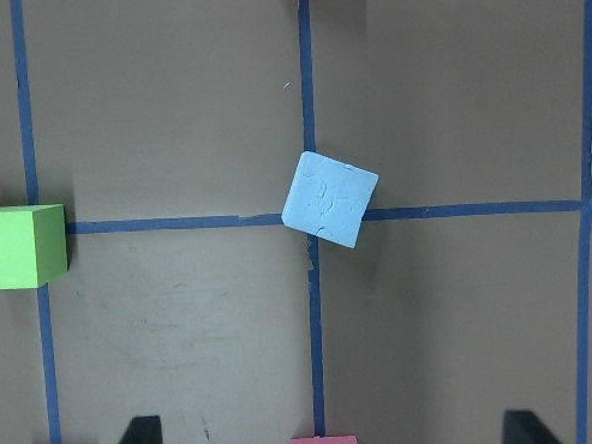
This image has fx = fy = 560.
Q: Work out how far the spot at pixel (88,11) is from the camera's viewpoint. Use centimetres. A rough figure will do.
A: 46 centimetres
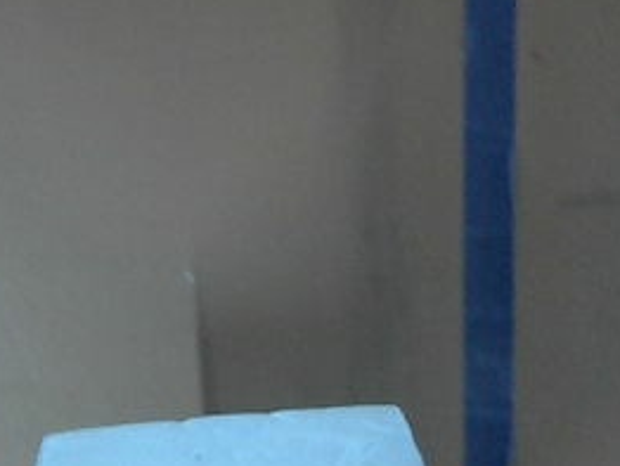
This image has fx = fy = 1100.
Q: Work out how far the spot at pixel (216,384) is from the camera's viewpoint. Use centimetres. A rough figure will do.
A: 23 centimetres
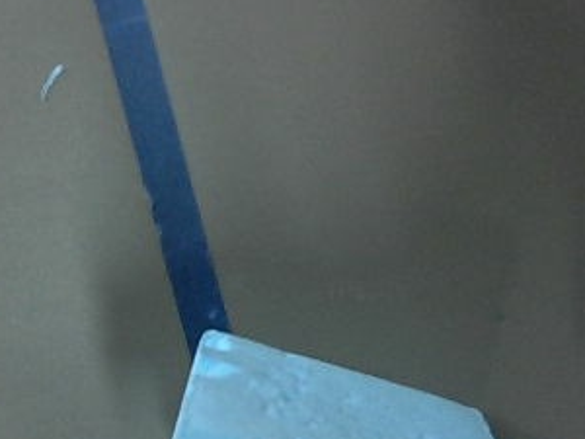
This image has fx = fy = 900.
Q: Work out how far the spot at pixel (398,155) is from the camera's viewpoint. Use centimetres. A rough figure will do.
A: 19 centimetres
